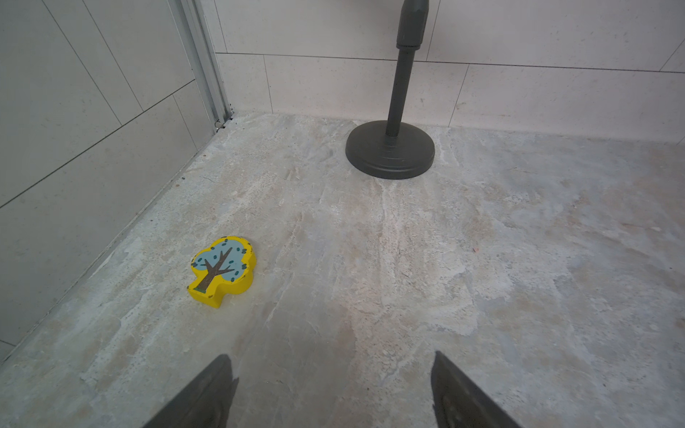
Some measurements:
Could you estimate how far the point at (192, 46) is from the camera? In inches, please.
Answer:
approximately 14.2 in
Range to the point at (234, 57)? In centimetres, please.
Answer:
approximately 39.4 cm
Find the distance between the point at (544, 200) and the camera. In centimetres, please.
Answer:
approximately 26.4 cm
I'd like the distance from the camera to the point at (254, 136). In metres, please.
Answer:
approximately 0.353 m
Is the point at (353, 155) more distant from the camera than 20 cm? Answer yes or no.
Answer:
yes
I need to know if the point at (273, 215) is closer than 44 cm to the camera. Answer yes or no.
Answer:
yes
